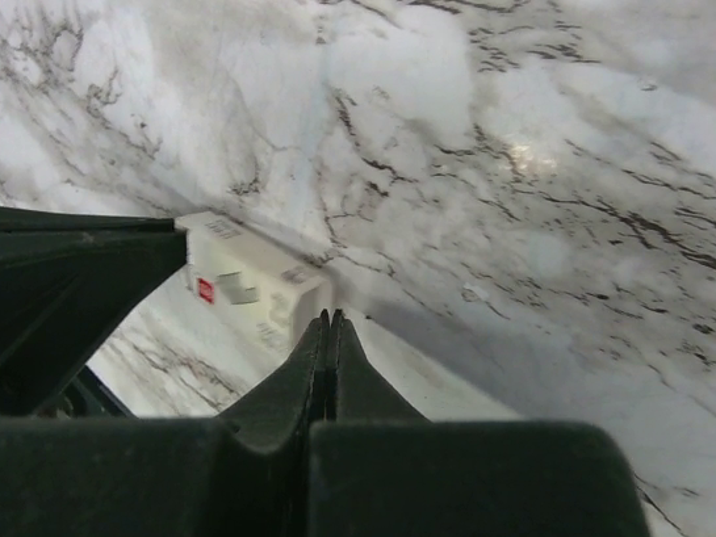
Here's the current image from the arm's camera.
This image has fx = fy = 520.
more distant: the spot at pixel 577,141 or the spot at pixel 163,231	the spot at pixel 163,231
more distant: the spot at pixel 134,411 or the spot at pixel 585,42	the spot at pixel 134,411
more distant: the spot at pixel 74,122 or the spot at pixel 537,212	the spot at pixel 74,122
